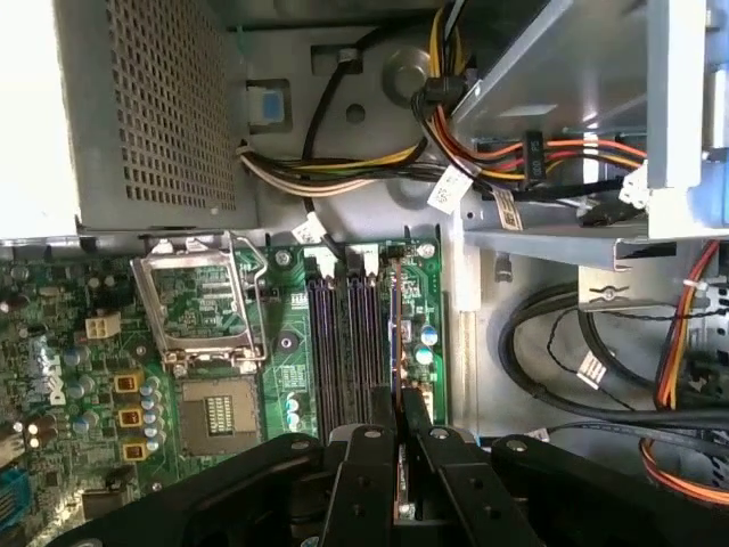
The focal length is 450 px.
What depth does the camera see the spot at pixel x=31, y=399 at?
232 mm from the camera.

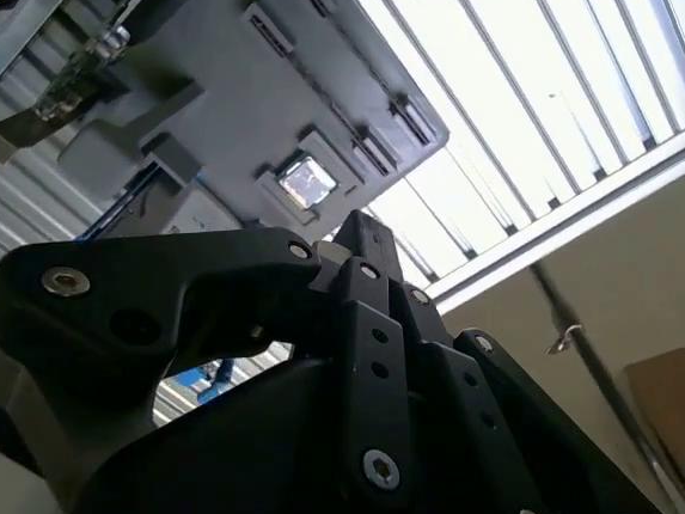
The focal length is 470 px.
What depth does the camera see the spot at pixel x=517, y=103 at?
340 mm from the camera.

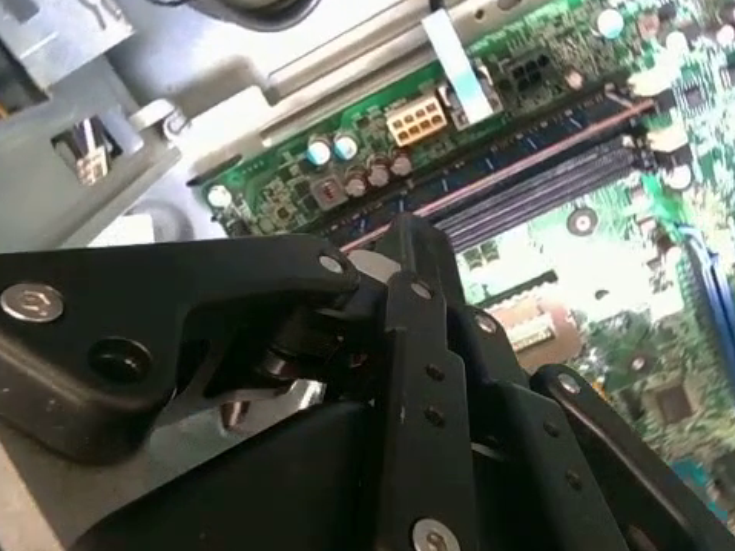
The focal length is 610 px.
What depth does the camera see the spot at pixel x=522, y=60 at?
203 mm from the camera.

